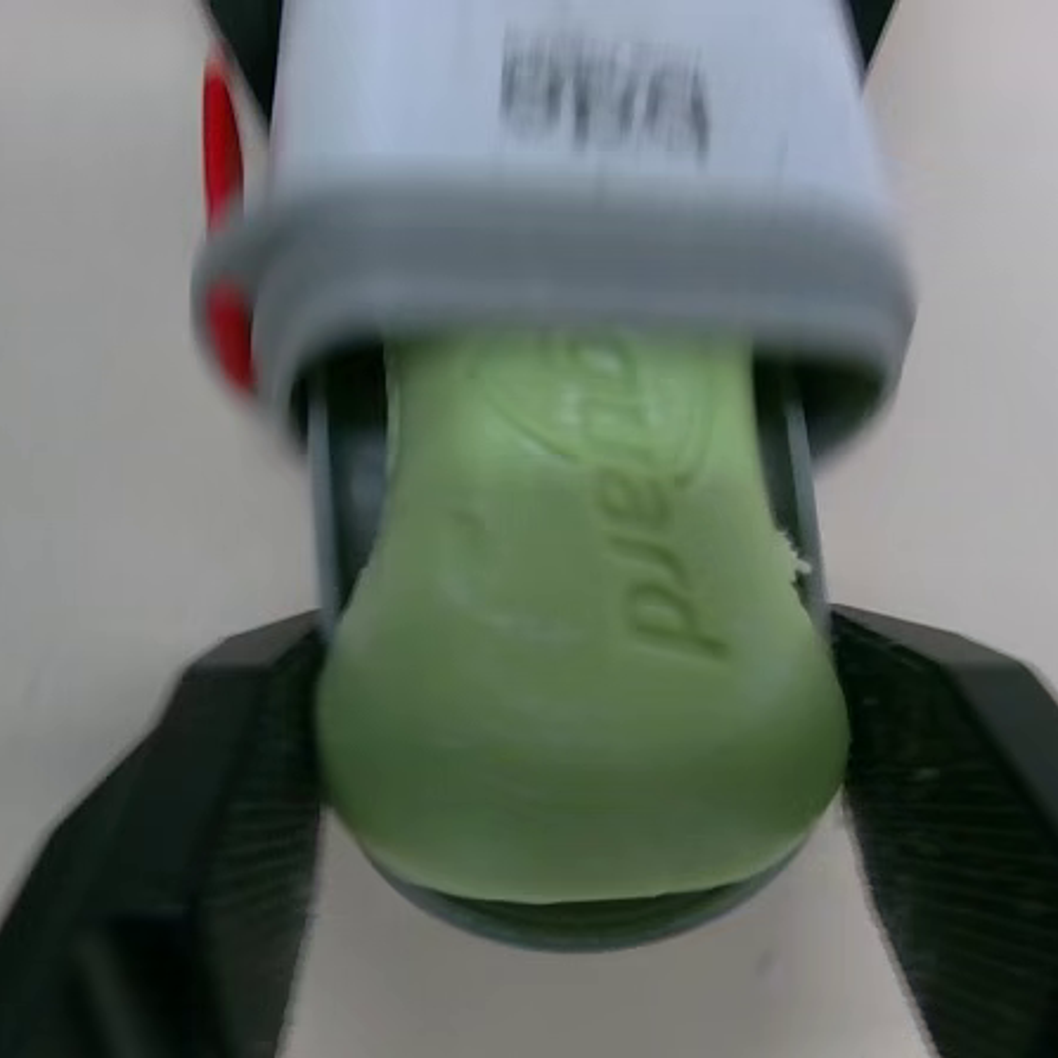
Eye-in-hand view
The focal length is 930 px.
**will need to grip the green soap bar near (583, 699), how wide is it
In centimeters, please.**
It's about 4.1 centimetres across.

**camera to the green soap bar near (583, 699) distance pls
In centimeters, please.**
7.6 centimetres.

